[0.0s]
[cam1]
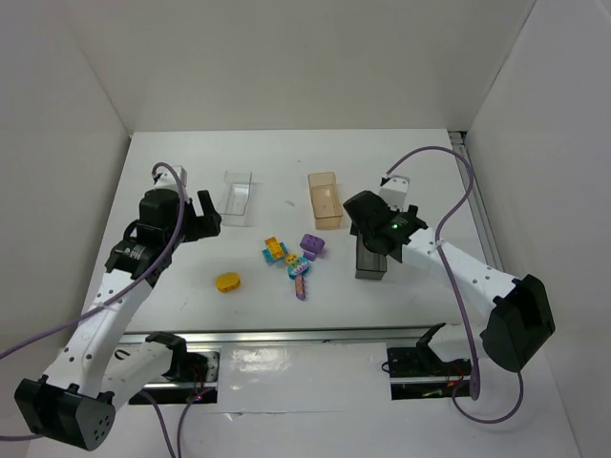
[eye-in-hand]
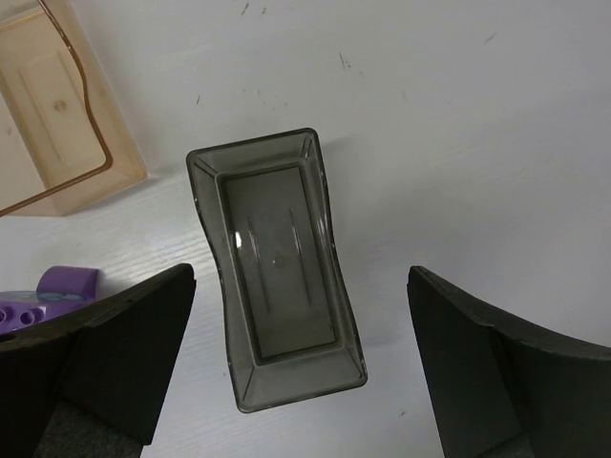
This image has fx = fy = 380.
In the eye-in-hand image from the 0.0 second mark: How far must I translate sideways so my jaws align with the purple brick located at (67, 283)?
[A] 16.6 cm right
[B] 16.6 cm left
B
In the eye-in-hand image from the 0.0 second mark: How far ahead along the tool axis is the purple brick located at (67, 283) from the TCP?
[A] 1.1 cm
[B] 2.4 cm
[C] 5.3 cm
C
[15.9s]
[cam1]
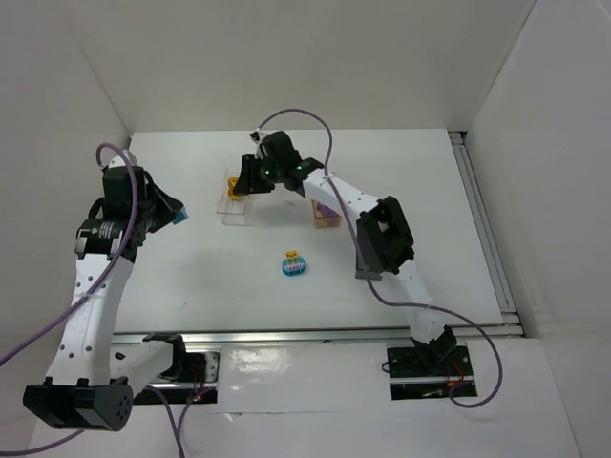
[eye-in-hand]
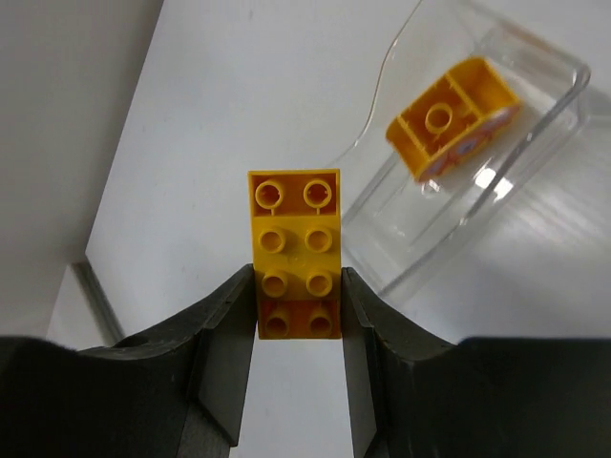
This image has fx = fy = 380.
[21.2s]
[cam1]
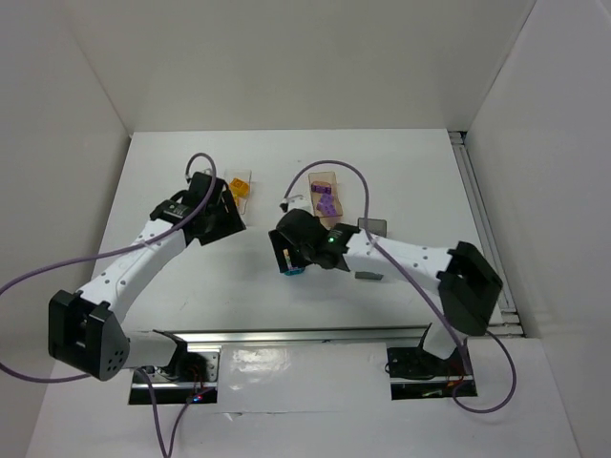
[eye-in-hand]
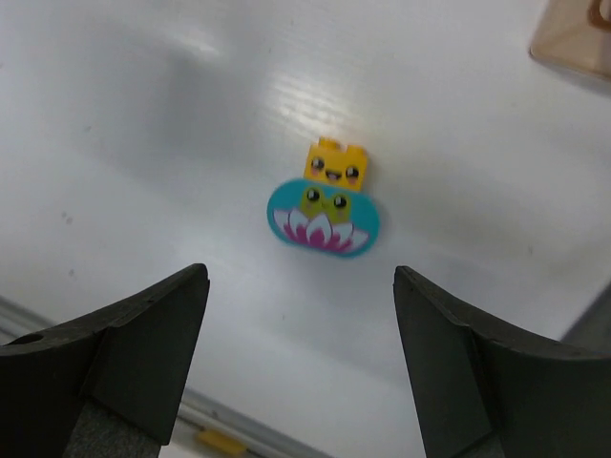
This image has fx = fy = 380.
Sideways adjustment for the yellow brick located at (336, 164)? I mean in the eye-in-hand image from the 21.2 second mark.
1.7 cm right
